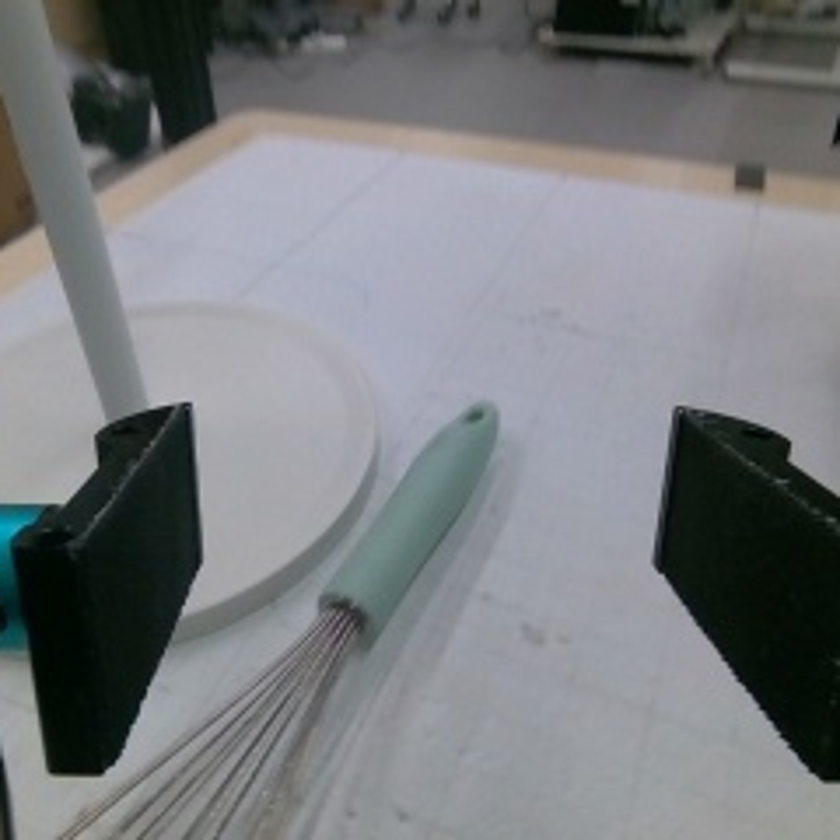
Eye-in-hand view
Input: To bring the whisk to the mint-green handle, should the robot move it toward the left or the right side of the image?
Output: Right
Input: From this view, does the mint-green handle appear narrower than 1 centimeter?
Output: Nope
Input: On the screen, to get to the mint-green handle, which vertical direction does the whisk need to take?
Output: Up
